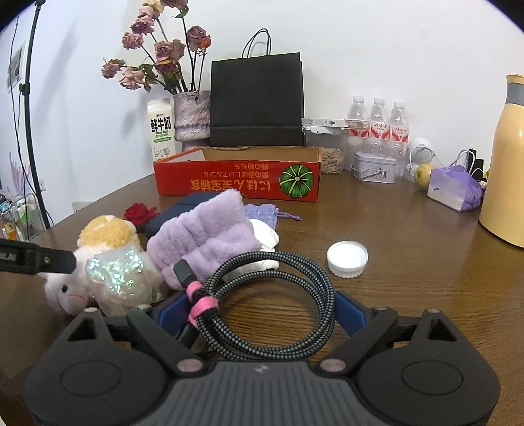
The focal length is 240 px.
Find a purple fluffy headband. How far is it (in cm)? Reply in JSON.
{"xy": [206, 236], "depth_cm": 18.3}
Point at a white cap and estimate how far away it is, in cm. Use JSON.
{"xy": [347, 259], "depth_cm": 24.1}
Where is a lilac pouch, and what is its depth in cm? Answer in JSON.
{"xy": [262, 213], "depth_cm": 35.5}
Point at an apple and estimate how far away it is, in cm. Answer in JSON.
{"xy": [424, 175], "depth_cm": 48.4}
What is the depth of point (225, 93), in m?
0.581
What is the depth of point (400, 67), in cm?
50.7
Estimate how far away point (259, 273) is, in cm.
16.5
